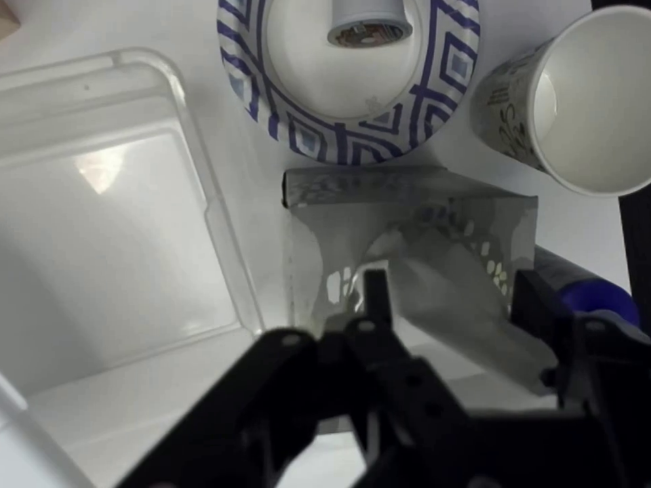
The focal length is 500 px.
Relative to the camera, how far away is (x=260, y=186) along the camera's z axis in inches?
13.02

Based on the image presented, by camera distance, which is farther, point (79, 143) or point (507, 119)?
point (79, 143)

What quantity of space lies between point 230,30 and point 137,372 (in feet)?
0.745

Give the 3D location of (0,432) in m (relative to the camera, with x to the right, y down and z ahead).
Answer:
(-0.139, 0.081, 0.223)

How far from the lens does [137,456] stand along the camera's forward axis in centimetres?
27.3

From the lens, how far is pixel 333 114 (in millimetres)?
321

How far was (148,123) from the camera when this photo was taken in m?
0.314

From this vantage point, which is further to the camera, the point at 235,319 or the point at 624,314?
the point at 235,319

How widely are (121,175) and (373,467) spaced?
284 mm

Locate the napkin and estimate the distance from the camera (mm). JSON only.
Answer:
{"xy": [450, 299], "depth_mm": 183}

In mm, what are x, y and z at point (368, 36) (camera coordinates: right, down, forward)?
(26, -122, 292)

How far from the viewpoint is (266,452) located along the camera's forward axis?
100mm

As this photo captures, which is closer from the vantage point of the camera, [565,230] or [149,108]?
[149,108]

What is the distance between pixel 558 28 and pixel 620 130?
0.303 feet

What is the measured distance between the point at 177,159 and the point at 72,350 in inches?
5.88

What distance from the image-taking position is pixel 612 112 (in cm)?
28.1

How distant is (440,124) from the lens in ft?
0.977

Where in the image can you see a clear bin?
(91, 238)

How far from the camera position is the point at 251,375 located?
4.18 inches
